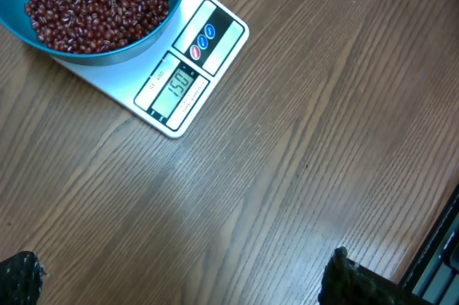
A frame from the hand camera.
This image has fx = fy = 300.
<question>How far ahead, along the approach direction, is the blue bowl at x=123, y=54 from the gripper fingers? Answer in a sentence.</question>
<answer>The forward offset of the blue bowl at x=123, y=54 from the gripper's fingertips along the tool axis is 19.6 cm.</answer>
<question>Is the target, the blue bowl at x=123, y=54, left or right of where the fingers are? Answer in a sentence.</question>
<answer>To center on the blue bowl at x=123, y=54, the arm must translate left.</answer>
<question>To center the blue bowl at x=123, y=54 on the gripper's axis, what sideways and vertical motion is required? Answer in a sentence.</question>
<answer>The sideways and vertical offset from the gripper's axis to the blue bowl at x=123, y=54 is 5.3 cm left and 4.5 cm up.</answer>
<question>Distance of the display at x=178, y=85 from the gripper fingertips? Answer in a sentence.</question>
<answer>The display at x=178, y=85 lies roughly 24.8 cm from the fingertips.</answer>
